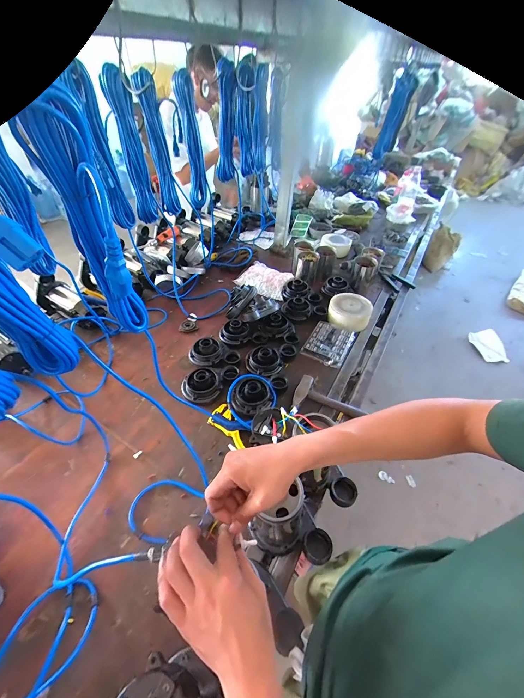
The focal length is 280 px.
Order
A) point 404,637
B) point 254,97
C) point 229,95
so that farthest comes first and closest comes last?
point 254,97
point 229,95
point 404,637

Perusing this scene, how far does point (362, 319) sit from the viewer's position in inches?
38.42

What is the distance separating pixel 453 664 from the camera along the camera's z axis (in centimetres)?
23.4

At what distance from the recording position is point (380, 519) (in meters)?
1.327

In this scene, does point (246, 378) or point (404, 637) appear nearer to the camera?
point (404, 637)

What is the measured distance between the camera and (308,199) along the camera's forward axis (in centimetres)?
187.8

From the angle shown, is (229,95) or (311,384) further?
(229,95)

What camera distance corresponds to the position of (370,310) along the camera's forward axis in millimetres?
1001

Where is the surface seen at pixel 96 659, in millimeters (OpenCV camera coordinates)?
(-274, 513, 459)

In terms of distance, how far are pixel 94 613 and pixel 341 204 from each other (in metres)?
2.231

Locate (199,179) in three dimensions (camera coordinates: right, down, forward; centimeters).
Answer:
(-21.7, -58.7, 93.9)

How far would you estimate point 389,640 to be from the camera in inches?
11.37

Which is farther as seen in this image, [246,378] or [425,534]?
[425,534]

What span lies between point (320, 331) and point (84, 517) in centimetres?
83.4

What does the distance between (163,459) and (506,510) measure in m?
1.534

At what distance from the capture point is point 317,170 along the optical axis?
207.0cm

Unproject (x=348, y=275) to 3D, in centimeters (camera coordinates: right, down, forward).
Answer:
(42.8, -36.6, 136.8)

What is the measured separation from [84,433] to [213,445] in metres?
0.344

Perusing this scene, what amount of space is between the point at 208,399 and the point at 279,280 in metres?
0.635

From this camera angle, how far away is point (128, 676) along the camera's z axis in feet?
1.469

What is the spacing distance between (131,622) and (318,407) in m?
0.580

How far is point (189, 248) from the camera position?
1.323 meters

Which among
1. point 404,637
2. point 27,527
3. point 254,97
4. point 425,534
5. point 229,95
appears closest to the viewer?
point 404,637
